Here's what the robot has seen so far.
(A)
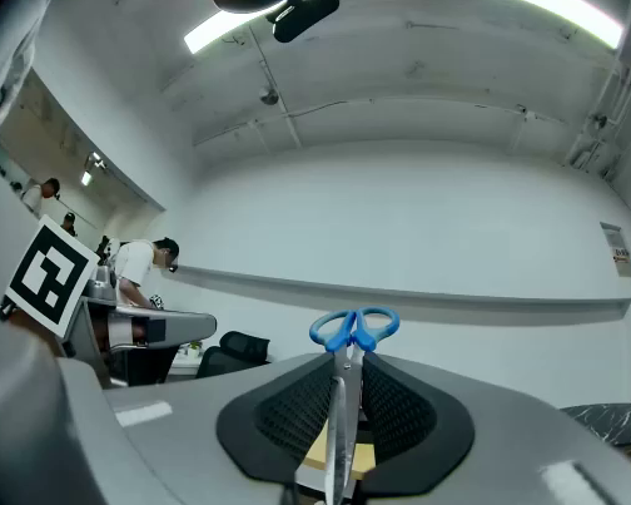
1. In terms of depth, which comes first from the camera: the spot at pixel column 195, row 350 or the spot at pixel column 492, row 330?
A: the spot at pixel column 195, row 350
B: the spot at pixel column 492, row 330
B
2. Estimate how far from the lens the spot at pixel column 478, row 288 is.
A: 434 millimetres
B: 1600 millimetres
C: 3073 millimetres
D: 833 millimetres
D
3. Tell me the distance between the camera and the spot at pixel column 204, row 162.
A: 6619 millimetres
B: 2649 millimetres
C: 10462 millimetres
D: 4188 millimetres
B
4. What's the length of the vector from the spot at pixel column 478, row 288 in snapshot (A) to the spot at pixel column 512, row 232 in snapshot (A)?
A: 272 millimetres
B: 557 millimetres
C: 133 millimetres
B
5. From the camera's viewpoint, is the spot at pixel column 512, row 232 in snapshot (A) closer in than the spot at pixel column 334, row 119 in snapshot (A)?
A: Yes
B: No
A
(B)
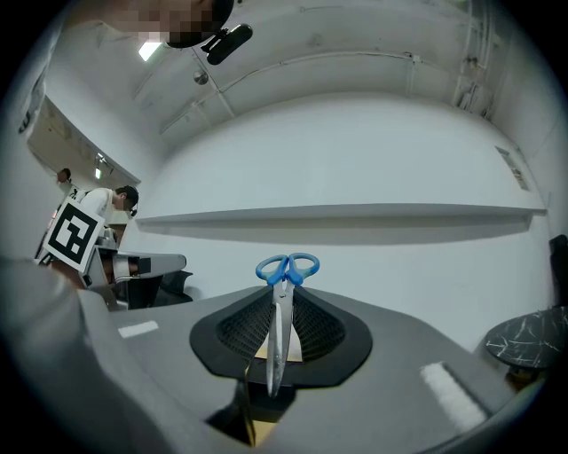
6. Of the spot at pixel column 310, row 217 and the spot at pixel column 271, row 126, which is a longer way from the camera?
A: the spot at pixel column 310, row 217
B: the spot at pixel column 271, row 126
B
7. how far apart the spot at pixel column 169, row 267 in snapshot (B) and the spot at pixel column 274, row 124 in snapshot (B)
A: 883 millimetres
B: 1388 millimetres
B
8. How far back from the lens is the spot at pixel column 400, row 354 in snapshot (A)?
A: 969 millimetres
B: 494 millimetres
A
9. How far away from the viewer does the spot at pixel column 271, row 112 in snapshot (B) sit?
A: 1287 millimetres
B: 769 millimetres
A
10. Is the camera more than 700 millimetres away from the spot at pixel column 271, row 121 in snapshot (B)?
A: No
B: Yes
B
